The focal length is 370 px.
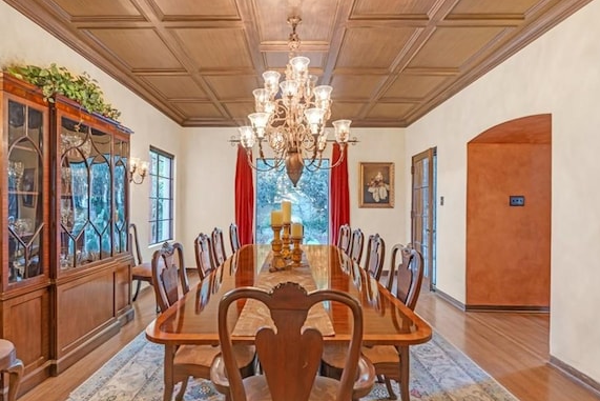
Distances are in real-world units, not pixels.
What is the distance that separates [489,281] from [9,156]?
4772 millimetres

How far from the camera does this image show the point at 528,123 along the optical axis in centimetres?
362

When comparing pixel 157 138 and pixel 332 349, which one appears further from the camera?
pixel 157 138

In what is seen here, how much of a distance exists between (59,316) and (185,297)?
1.30 meters

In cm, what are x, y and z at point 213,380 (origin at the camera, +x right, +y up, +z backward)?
(-38, -80, -162)

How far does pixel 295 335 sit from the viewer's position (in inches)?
46.6

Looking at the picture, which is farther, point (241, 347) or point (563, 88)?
point (563, 88)

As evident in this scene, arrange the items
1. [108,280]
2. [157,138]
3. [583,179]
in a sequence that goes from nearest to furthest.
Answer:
[583,179] < [108,280] < [157,138]

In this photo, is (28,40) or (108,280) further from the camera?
(108,280)

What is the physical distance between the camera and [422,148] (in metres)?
5.88

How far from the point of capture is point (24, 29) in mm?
2686

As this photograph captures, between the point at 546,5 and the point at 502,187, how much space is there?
7.14 ft

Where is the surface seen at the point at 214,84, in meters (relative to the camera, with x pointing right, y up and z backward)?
(-1.04, 1.41, -4.51)

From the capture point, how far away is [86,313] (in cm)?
298

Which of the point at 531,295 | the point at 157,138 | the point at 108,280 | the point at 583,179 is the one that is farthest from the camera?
the point at 157,138

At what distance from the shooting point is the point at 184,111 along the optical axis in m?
5.80

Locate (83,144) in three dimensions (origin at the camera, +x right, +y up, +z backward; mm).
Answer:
(-1770, 455, -2971)

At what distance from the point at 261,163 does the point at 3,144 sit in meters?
4.57

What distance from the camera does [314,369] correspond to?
1208mm

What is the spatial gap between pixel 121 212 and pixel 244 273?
5.58ft

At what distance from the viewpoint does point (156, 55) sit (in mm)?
3616

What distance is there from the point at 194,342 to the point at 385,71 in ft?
11.7

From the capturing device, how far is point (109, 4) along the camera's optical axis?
106 inches
